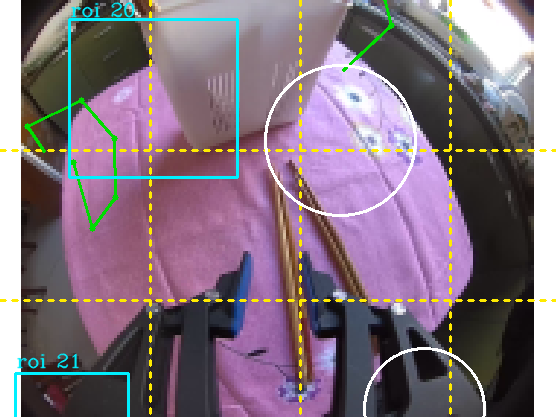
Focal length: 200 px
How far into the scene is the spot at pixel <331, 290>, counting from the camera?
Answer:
8.4 centimeters
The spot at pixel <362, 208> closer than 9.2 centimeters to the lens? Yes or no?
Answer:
No
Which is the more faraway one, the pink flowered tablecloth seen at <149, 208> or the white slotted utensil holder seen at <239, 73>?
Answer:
The pink flowered tablecloth
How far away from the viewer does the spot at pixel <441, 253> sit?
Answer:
20.5 centimeters
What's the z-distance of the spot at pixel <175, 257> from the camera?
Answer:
16.5 centimeters
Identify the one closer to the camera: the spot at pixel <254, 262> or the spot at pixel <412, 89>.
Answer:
The spot at pixel <254, 262>
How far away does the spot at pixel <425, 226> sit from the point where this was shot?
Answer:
21.0 centimeters
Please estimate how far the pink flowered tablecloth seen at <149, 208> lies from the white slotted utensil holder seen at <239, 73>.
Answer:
15.2 centimeters
